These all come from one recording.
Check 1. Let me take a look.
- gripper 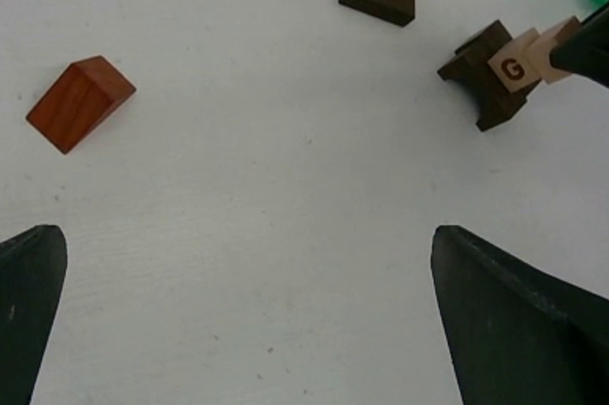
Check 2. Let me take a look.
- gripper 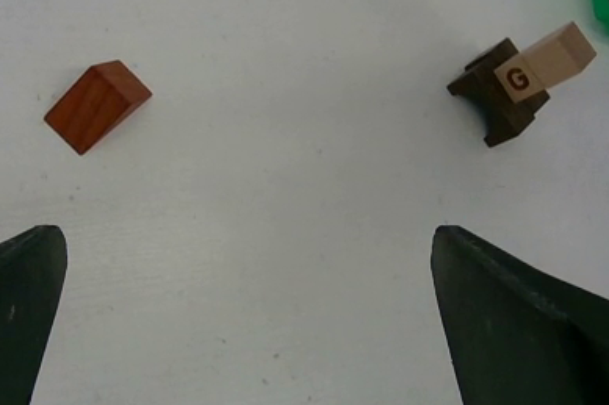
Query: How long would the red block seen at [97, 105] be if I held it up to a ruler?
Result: About 5.7 centimetres.
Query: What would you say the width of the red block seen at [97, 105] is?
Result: About 3.3 centimetres.
